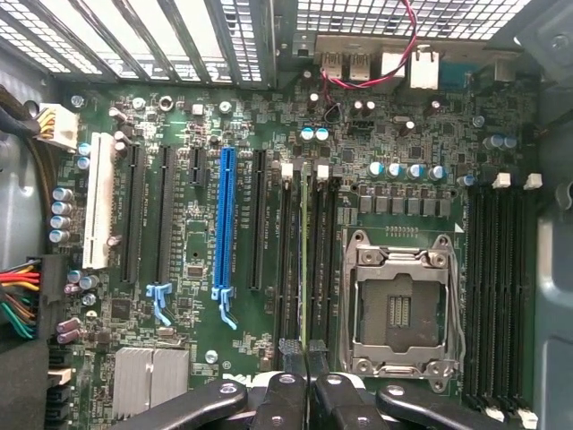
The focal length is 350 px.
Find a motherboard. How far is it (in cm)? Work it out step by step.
Location: (237, 224)
Edges: (70, 258), (535, 232)
Size in pixels = sqrt((535 - 70)**2 + (258 - 232)**2) = 466 px
Actual size ~ 30.9 cm
Depth = focal length * actual size / size in pixels = 350 * 30.9 / 466 = 23.2 cm
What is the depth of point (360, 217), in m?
0.234
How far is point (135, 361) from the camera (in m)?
0.220
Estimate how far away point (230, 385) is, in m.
0.090
